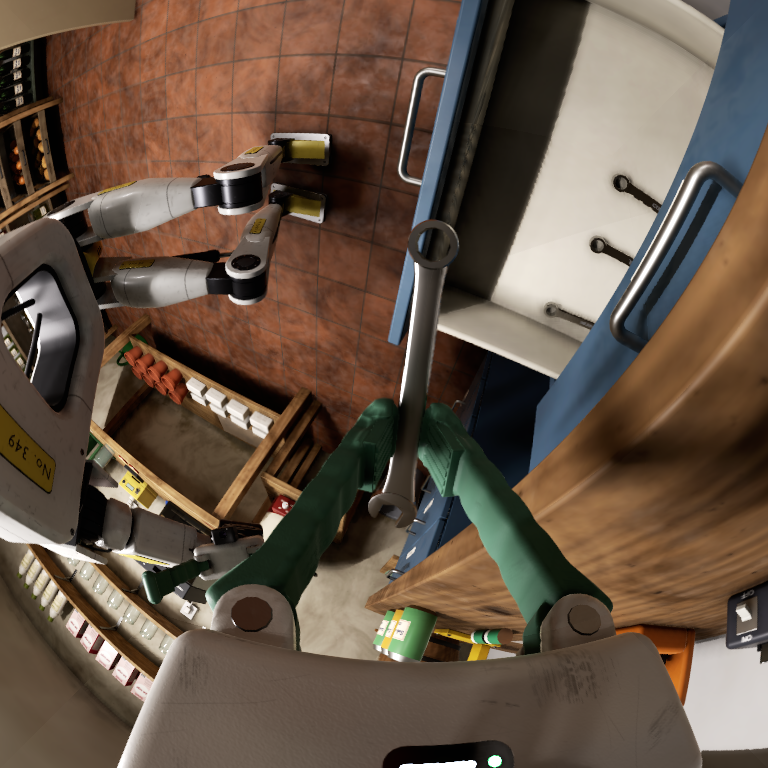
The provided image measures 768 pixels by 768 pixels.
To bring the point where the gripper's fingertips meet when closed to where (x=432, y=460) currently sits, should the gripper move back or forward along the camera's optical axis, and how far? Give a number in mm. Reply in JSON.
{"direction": "back", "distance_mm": 21}

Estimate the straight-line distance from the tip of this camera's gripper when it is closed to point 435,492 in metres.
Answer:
0.857

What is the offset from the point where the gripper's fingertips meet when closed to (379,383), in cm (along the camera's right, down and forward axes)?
(-3.3, -2.5, 134.4)

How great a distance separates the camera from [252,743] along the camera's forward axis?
0.084ft

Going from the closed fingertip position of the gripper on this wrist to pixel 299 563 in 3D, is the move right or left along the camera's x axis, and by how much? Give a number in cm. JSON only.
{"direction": "left", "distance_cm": 3.6}

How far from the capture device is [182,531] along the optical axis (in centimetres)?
63.2

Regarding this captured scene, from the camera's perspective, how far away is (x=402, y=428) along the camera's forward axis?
0.558ft

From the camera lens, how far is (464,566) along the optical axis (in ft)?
0.886

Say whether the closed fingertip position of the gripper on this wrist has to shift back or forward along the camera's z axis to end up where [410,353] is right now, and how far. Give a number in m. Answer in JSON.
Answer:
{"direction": "back", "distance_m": 0.021}

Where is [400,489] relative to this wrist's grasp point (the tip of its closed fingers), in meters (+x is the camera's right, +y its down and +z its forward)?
(-0.003, 0.037, 0.011)

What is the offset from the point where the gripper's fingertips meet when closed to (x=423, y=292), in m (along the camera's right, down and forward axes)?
(0.004, -0.063, -0.033)

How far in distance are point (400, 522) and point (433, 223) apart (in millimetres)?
166

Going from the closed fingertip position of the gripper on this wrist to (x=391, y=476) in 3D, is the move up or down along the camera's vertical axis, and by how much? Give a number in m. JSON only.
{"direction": "down", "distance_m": 0.028}

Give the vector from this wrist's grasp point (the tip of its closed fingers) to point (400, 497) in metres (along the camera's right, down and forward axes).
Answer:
(-0.003, 0.042, 0.013)

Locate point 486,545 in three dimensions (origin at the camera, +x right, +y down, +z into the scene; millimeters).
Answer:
(37, 58, 108)

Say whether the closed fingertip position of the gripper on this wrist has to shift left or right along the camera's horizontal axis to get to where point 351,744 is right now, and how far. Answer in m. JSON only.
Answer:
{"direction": "left", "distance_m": 0.017}

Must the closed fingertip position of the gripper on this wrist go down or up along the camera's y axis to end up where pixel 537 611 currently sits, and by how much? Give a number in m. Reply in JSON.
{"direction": "down", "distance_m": 0.037}

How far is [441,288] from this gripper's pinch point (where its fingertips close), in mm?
74
